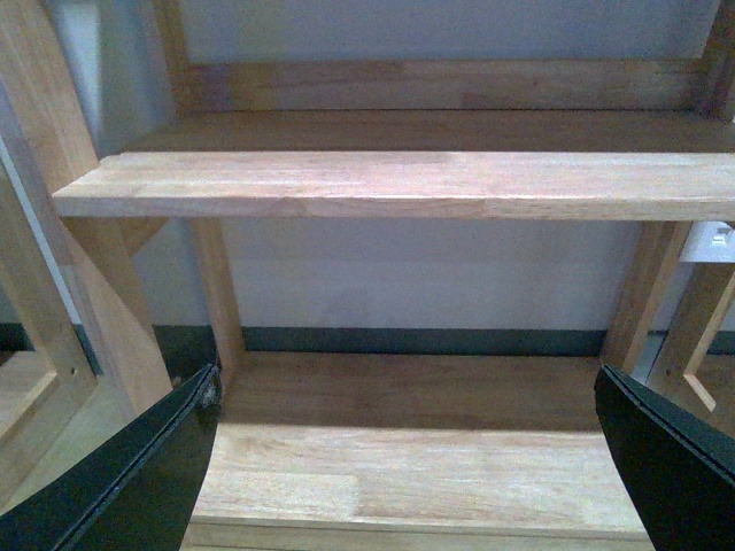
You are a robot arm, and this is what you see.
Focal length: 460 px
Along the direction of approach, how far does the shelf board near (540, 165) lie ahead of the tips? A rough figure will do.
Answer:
About 0.29 m, forward only.
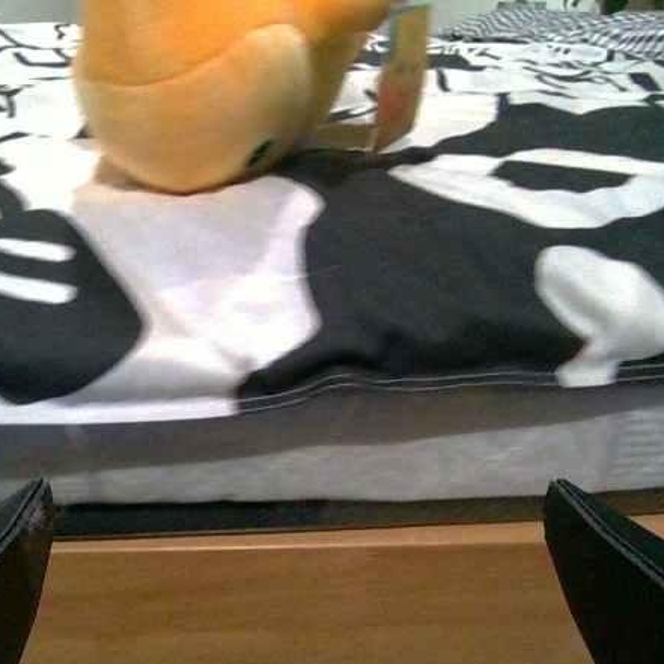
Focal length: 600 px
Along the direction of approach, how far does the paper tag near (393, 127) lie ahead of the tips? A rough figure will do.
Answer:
About 0.25 m, forward only.
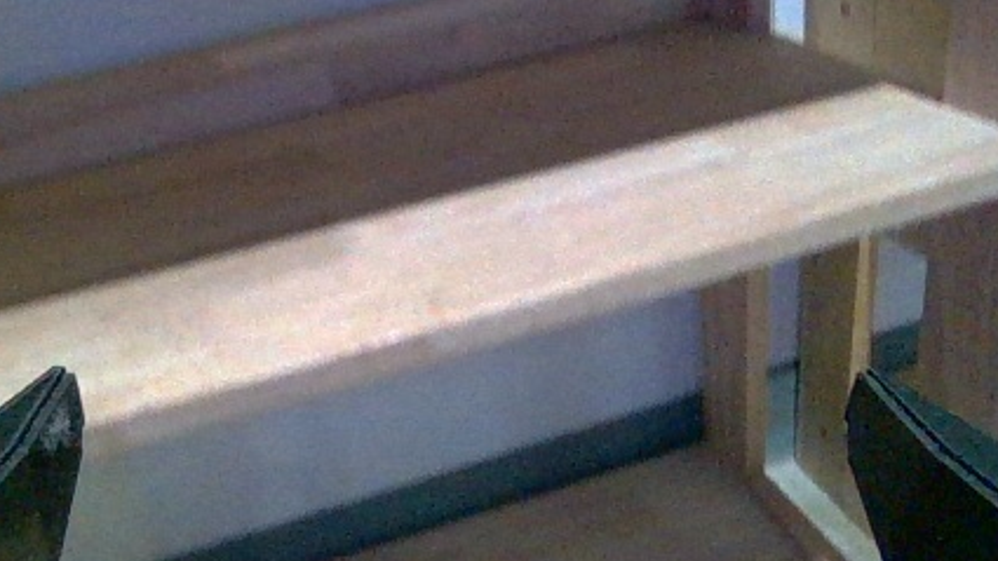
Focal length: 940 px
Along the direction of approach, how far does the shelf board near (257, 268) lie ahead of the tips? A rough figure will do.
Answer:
About 0.29 m, forward only.
